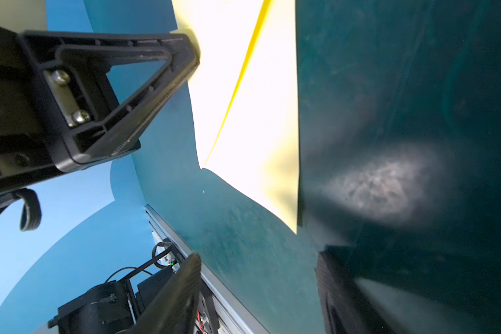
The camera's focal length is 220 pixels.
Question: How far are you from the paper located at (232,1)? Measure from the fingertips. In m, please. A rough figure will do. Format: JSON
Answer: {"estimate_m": 0.11}

